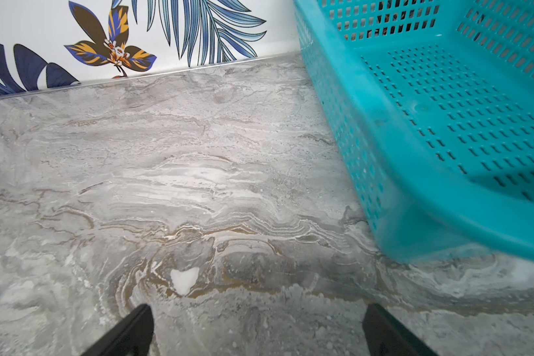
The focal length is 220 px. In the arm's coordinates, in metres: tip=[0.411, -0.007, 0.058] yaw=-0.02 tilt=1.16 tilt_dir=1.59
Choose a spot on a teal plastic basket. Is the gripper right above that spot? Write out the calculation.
Teal plastic basket: at (467, 210)
Going straight down, the gripper lands at: (270, 337)
Gap right in the image ≈ 0.055 m
Gap up in the image ≈ 0.008 m
Image right, in the arm's axes = (cos(yaw), sin(yaw)) = (cos(-0.02), sin(-0.02)) = (1.000, -0.020)
Image up, in the arm's axes = (-sin(yaw), cos(yaw)) = (0.020, 1.000)
Move = gap right * image right + gap up * image up = 0.055 * (1.000, -0.020) + 0.008 * (0.020, 1.000) = (0.055, 0.007) m
Goal = tip + move = (0.411, -0.007) + (0.055, 0.007) = (0.466, 0.000) m
Distance to move = sqrt(0.055^2 + 0.007^2) = 0.055 m
Lined up (within 0.02 m)? 0.055 >= 0.02, so no
